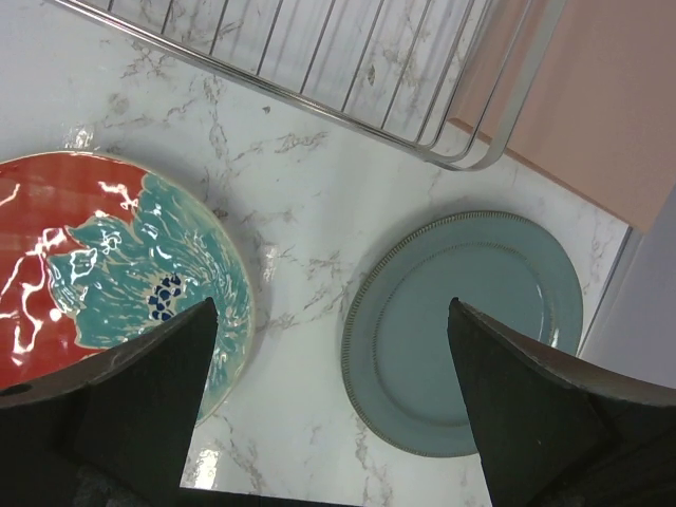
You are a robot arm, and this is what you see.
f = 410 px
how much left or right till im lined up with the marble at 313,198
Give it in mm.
14 millimetres left
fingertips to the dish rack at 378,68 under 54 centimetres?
Yes
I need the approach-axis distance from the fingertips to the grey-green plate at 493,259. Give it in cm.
About 13.7 centimetres
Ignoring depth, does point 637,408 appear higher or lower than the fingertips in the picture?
Lower
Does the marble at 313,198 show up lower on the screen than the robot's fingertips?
No
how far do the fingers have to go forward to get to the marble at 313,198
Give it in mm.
About 152 millimetres
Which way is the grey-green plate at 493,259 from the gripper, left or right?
Right
